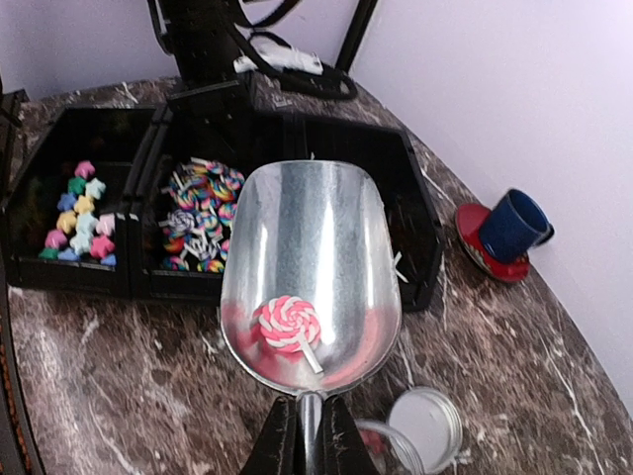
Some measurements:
(1) When you look at this photo, can you tell me which of the two, the spot at pixel (380, 173) or the spot at pixel (188, 289), is positioned farther away from the camera that took it?
[A] the spot at pixel (380, 173)
[B] the spot at pixel (188, 289)
Solution: [A] the spot at pixel (380, 173)
(2) Is the spot at pixel (449, 106) nearer to the camera than the spot at pixel (575, 384), or the other way round?
[A] the spot at pixel (575, 384)
[B] the spot at pixel (449, 106)
Solution: [A] the spot at pixel (575, 384)
(3) Compute the depth of the spot at pixel (313, 398) in camera coordinates.
[A] 82 mm
[B] 142 mm
[C] 48 mm
Solution: [A] 82 mm
(4) Could you estimate how far the spot at pixel (36, 209) is from the camera?
[A] 945 mm
[B] 470 mm
[C] 117 mm
[D] 234 mm
Solution: [D] 234 mm
